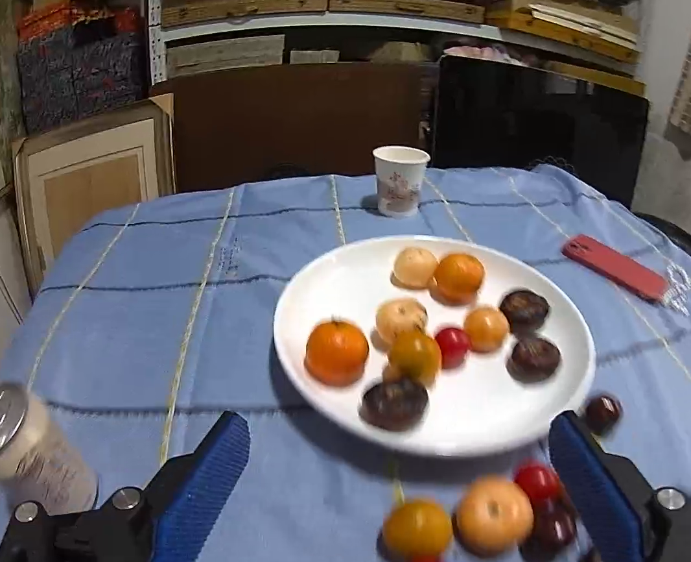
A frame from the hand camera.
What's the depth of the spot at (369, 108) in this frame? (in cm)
122.4 cm
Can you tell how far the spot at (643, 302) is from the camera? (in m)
0.370 m
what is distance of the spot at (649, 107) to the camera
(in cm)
121.7 cm
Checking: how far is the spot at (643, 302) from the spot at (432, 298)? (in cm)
26.3 cm
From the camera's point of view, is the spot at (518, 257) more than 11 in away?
yes
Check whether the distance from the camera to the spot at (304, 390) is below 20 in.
yes
